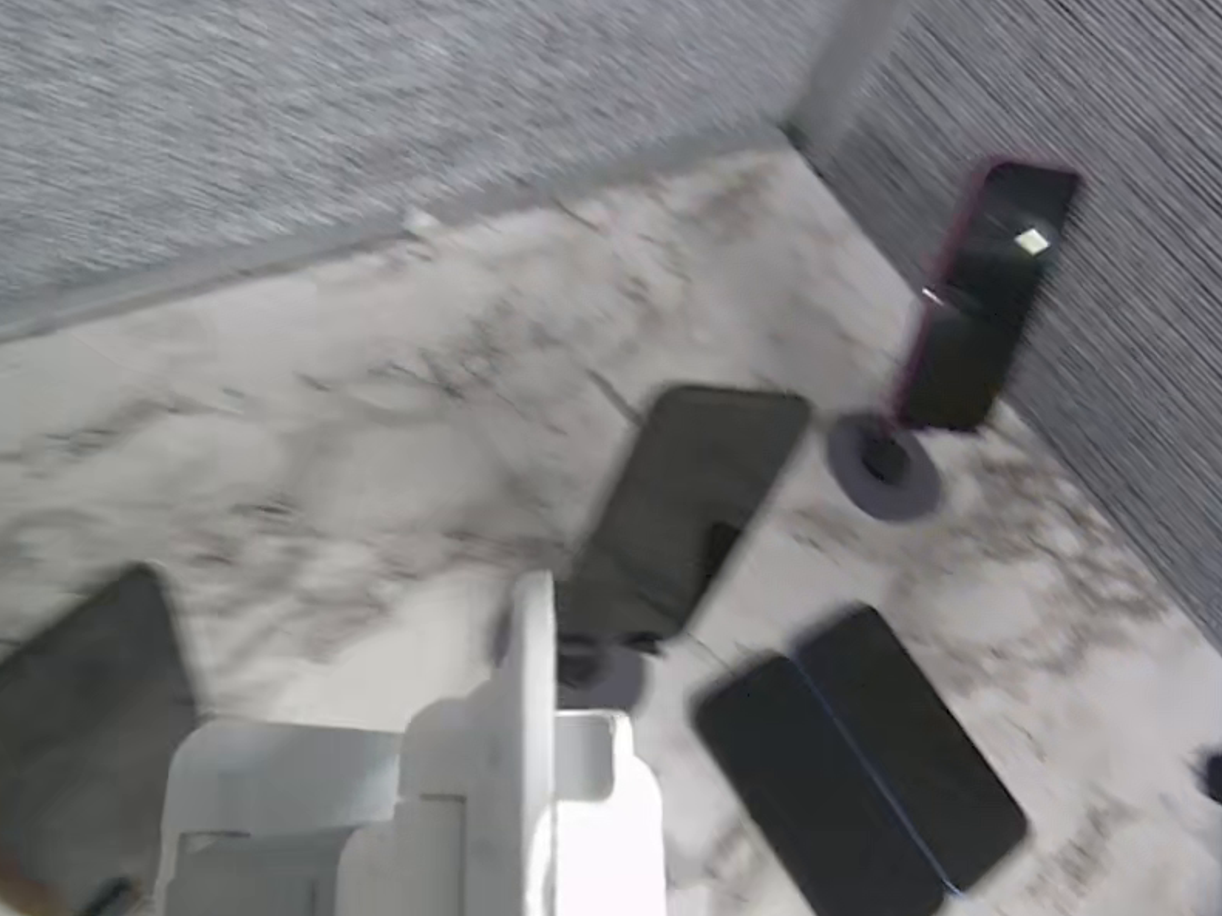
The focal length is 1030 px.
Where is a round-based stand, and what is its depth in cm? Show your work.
Location: (882, 464)
Edges: (846, 416), (917, 518)
Size in pixels = √((917 − 846)² + (518 − 416)²) = 124 px
Actual size ≈ 7.5 cm
Depth = focal length × actual size / size in pixels = 1030 × 7.5 / 124 = 62.3 cm
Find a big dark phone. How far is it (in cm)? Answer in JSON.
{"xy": [984, 291], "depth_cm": 57.1}
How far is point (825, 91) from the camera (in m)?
0.840
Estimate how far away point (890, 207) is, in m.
0.849
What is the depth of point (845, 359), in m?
0.711
